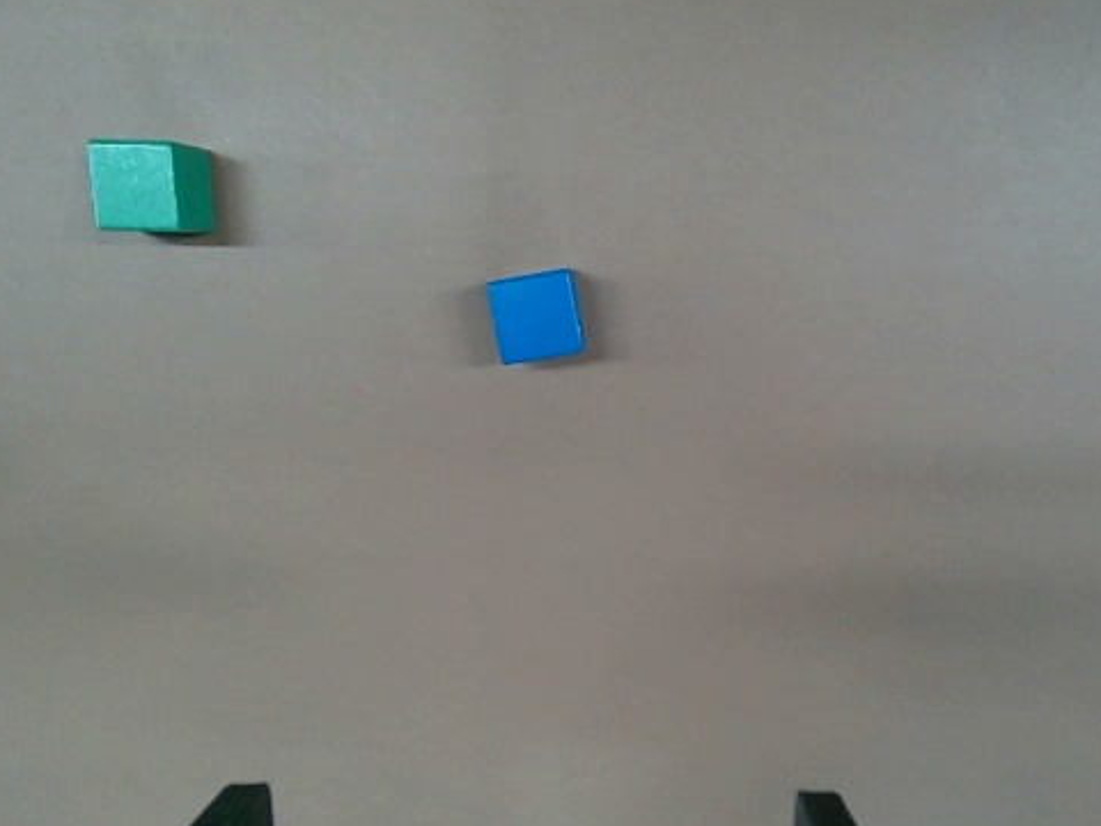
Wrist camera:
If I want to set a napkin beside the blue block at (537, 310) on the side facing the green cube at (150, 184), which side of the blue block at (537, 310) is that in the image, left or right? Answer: Left
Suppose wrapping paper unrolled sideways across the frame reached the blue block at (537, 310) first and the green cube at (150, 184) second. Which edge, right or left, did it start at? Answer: Right
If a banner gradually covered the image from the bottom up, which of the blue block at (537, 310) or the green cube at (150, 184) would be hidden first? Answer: The blue block
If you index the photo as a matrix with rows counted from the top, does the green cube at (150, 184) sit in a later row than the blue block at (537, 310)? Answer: No
